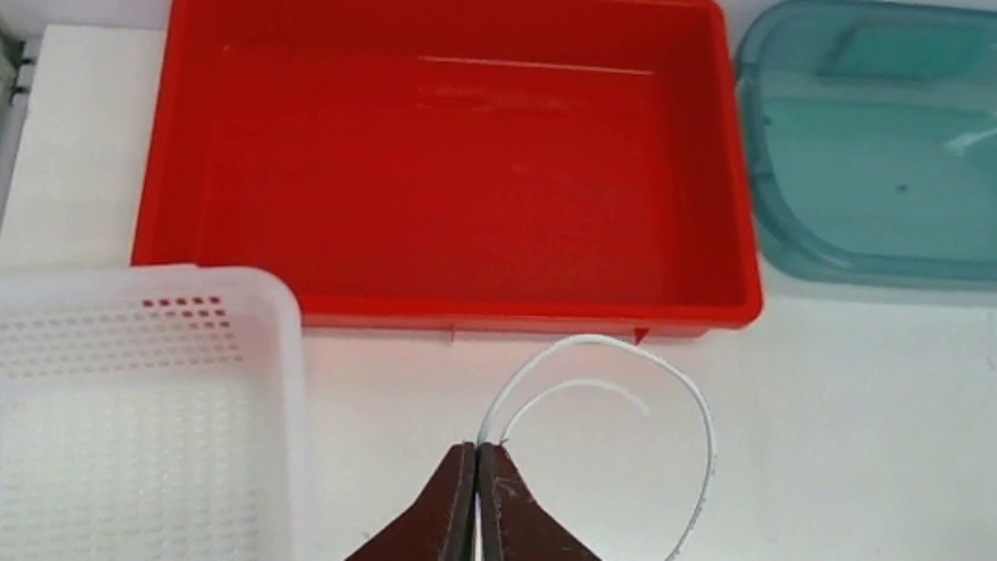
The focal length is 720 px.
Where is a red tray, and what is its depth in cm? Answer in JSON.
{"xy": [440, 151], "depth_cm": 60.4}
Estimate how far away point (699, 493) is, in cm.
53.9
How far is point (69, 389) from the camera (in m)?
0.528
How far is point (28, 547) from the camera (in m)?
0.500
